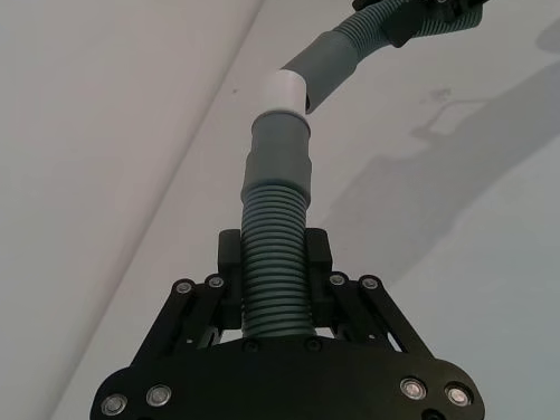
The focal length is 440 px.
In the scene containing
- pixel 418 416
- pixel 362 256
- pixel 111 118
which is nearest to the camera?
pixel 418 416

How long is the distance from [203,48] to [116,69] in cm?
17.0

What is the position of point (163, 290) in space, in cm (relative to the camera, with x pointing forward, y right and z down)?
(34.5, -9.2, 6.4)

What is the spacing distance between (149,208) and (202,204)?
0.099m

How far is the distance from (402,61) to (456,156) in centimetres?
18.0

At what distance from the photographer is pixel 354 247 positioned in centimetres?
30.1

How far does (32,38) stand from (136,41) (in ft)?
0.457

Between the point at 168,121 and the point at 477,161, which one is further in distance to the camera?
the point at 168,121

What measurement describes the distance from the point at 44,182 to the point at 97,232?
0.232 feet

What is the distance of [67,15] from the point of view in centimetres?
39.7

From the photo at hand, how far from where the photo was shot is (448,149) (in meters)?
0.348

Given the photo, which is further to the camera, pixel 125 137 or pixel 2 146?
pixel 125 137

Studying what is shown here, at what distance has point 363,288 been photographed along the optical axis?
144 mm

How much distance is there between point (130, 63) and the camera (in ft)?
1.546

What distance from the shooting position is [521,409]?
0.202 m

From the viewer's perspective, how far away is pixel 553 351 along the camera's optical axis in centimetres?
21.6

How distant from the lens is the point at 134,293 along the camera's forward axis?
360 millimetres

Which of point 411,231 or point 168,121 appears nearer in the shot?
point 411,231

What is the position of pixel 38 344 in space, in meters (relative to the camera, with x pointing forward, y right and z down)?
(0.345, -0.194, 0.108)

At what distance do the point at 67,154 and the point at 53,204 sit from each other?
0.163 ft

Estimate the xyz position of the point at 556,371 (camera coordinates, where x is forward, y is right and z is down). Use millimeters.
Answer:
(209, 126, 74)

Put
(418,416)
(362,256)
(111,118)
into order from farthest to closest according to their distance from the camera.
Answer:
(111,118) → (362,256) → (418,416)

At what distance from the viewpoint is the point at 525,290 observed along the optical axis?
0.242 meters
